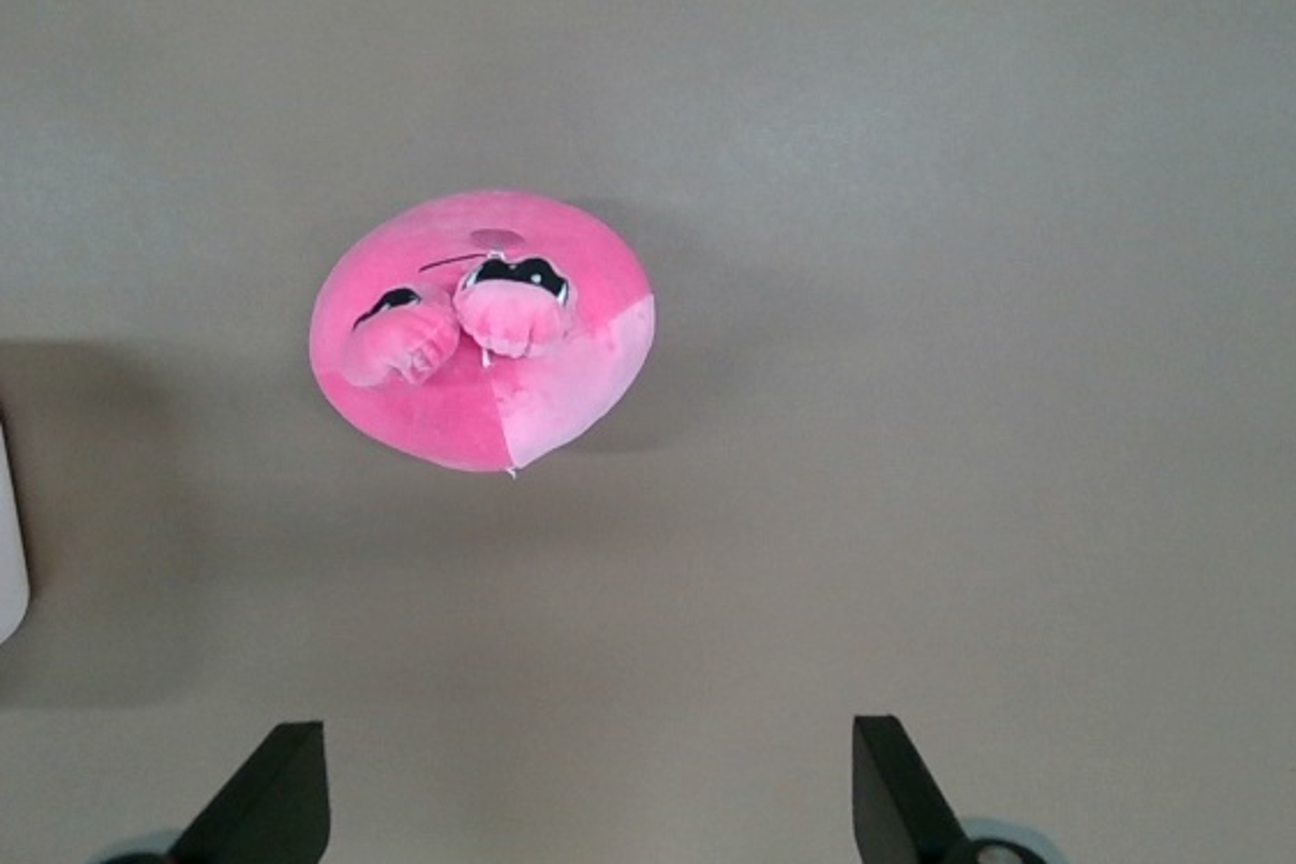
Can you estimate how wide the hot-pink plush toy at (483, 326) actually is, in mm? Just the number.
169
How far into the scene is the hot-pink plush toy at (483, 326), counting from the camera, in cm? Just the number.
39.2
